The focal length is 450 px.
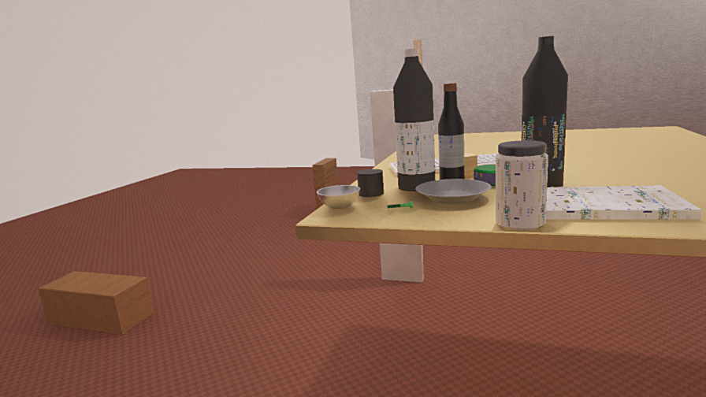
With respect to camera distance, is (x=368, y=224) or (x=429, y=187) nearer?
(x=368, y=224)

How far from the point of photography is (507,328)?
6.348ft

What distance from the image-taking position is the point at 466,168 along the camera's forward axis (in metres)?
1.131

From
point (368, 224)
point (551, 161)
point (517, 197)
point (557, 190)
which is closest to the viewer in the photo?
point (517, 197)

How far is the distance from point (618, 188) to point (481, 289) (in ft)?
4.982

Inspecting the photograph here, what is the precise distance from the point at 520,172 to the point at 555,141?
295 mm

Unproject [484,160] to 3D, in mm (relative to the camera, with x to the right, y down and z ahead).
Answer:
(358, -104, 1235)

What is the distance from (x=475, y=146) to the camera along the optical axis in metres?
1.567

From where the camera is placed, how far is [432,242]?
775 mm

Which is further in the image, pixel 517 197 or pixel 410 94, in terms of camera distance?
pixel 410 94

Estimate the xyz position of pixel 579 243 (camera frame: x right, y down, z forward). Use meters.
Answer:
(0.350, 0.069, 0.699)

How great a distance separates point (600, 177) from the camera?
1.024 meters

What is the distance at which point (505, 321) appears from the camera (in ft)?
6.529

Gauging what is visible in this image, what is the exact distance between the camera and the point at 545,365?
1.682m

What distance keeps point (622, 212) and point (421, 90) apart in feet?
1.490

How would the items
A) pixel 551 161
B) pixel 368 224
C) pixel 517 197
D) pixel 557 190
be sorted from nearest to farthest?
pixel 517 197
pixel 368 224
pixel 557 190
pixel 551 161

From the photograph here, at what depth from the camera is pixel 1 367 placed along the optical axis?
194.0 cm

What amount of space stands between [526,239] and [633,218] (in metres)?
0.186

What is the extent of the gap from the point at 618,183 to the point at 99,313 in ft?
7.185

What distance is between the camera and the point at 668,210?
2.381 ft

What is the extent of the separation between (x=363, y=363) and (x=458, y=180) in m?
1.045

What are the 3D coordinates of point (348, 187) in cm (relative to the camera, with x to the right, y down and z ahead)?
(-0.9, -2.3, 98.3)

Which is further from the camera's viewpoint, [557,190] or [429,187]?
[429,187]
